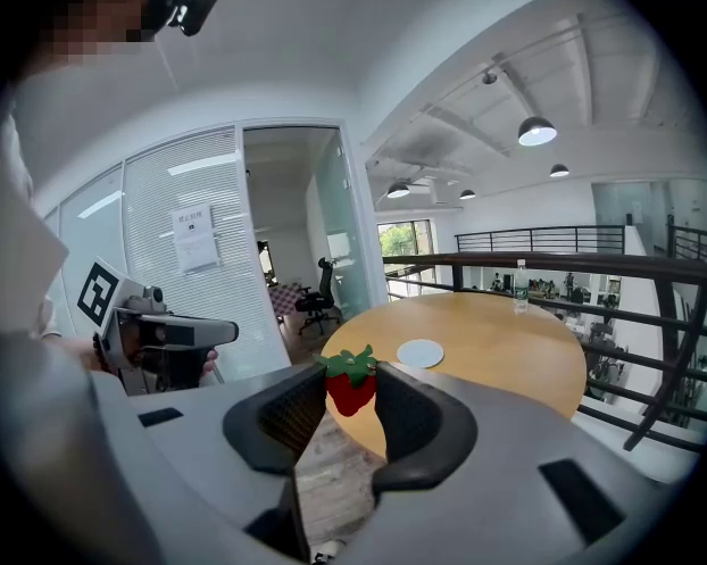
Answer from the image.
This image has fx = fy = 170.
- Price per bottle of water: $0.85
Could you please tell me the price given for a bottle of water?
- The price given for a bottle of water is $0.85.
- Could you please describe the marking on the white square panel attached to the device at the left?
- It has a black-and-white square marker pattern, similar to a simple QR code.
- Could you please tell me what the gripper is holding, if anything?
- The gripper is holding a strawberry with a green leafy top.
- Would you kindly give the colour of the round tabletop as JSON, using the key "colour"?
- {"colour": "light brown"}
- Compared with the small red strawberry @ [352, 401], is the spot at [281, 271] closer to the camera? (Y/N)
- N
